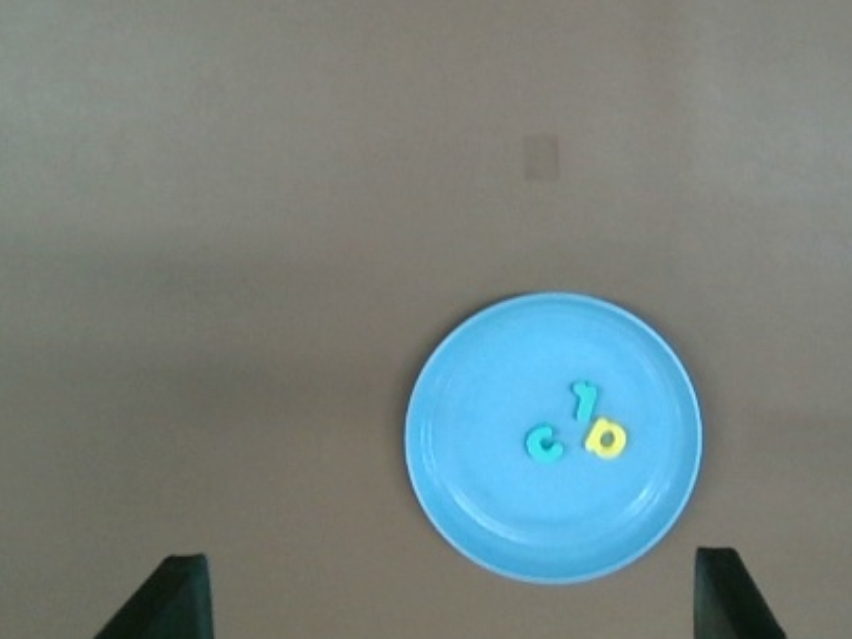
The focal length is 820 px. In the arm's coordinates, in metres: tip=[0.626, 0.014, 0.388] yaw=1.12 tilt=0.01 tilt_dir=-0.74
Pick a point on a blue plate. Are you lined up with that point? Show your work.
Blue plate: pixel (552, 432)
Where the gripper would land: (497, 293)
Error right in the image ≈ 0.035 m
Error up in the image ≈ -0.096 m
Image right, in the arm's axes = (cos(yaw), sin(yaw)) = (cos(1.12), sin(1.12)) = (0.436, 0.900)
Image up, in the arm's axes = (-sin(yaw), cos(yaw)) = (-0.900, 0.436)
Move = error right · image right + error up · image up = 0.035 · (0.436, 0.900) + (-0.096) · (-0.900, 0.436) = (0.102, -0.010) m
New position = tip + move = (0.626, 0.014) + (0.102, -0.010) = (0.728, 0.004) m
Length of the move = √(0.102² + (-0.010)²) = 0.102 m
Lined up (within 0.02 m)? 0.102 ≥ 0.02, so no
